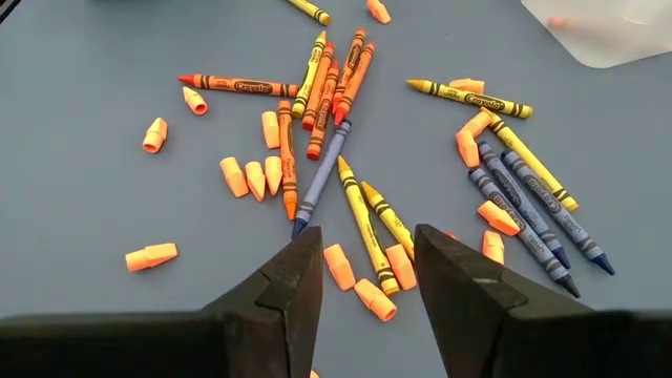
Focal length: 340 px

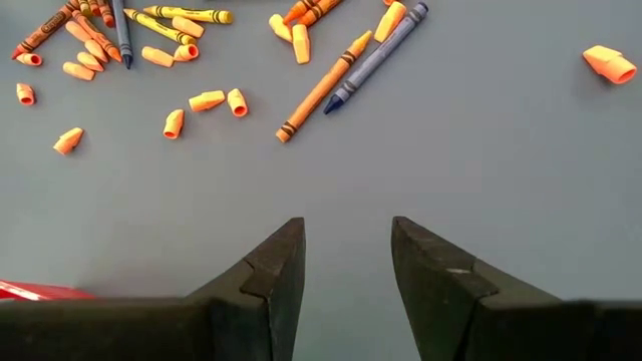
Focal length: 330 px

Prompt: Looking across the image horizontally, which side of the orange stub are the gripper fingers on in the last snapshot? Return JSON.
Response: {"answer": "left"}

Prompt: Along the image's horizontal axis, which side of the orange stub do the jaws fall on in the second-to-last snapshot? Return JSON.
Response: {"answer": "right"}

